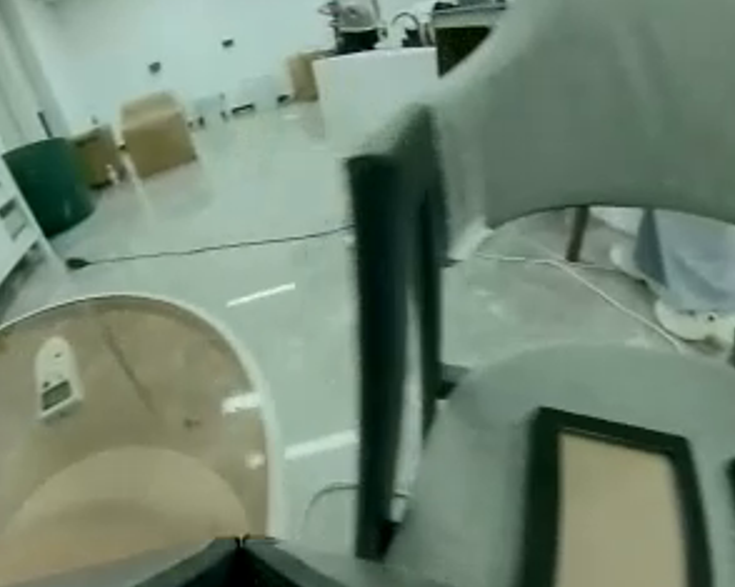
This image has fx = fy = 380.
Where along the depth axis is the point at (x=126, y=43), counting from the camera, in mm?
About 4117 mm
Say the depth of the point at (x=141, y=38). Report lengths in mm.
About 4195 mm
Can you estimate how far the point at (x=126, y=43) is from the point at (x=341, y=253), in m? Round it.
About 5.28 m
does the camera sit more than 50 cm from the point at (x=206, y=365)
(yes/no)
No
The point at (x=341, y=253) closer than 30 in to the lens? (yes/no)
No
